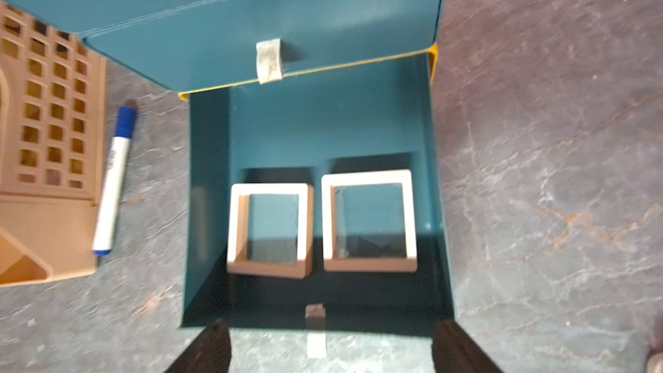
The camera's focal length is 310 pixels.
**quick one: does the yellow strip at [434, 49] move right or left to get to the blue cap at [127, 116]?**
left

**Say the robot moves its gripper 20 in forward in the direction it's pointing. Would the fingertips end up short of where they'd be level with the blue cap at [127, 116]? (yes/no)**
no

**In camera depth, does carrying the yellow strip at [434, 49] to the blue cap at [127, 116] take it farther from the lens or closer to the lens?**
farther

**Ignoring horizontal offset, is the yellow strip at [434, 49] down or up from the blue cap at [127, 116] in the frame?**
up

